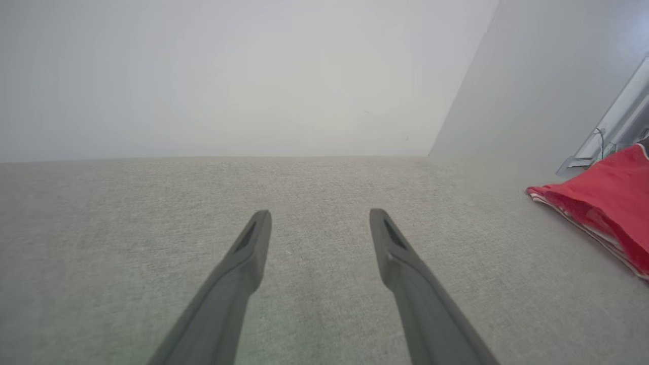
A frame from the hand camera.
Please identify which of point <565, 314> and the pale wall seen at <253, 76> is nearest the camera.
Answer: Point <565, 314>.
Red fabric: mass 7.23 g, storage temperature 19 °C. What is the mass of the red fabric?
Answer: 7.23 g
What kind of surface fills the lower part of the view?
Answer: It is a plain greyish-beige surface with a fine, speckled texture.
Which object lies further away from the lens, point <414, 312> or point <230, 114>?
Answer: Point <230, 114>.
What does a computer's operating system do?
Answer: It manages the computer's hardware and lets other programs run on it.
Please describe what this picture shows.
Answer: Two dark gripper fingers reach over a mostly empty greyish surface with pale walls behind it and a piece of red fabric at the right edge.
Of the two, point <533, 333> and point <303, 135>, which one is farther back?
Answer: Point <303, 135>.
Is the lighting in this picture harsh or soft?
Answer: The lighting is soft and fairly even, with no harsh shadows.
farther from camera: point <493, 275> than point <427, 99>?
Answer: Nope.
